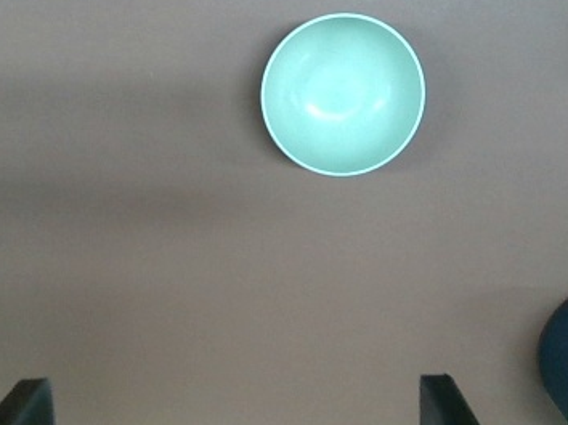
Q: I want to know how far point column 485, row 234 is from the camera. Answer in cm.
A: 60.2 centimeters
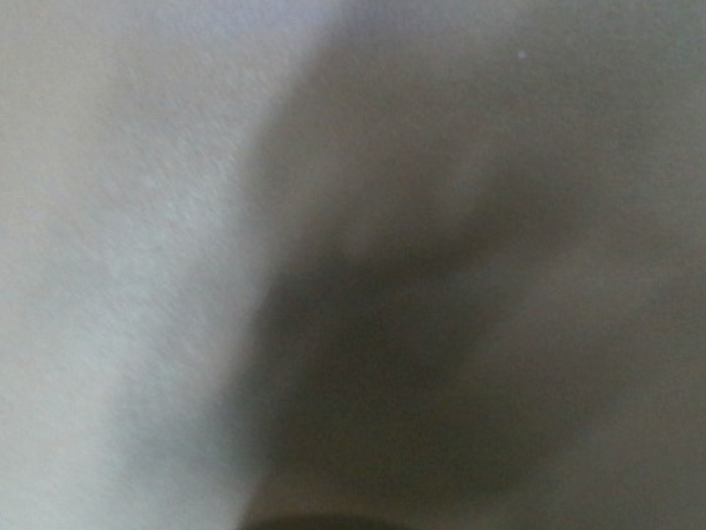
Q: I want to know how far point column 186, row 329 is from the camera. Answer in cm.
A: 18.6 centimeters
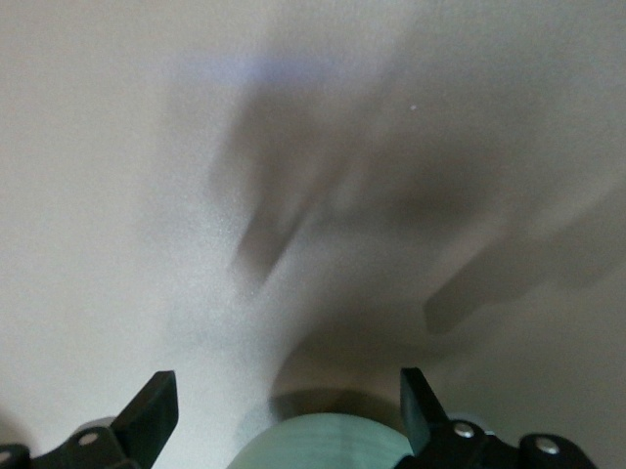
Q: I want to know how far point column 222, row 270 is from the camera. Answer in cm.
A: 16.6 centimeters
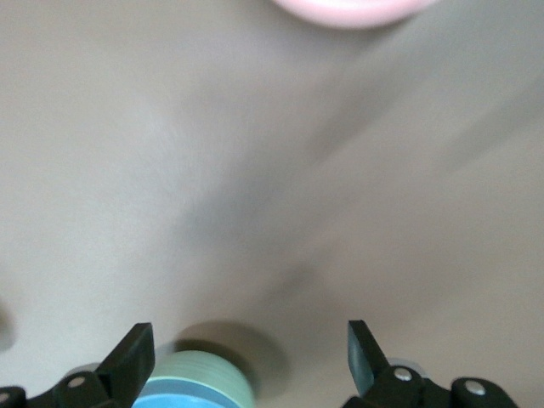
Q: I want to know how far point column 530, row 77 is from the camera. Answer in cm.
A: 19.9 centimeters
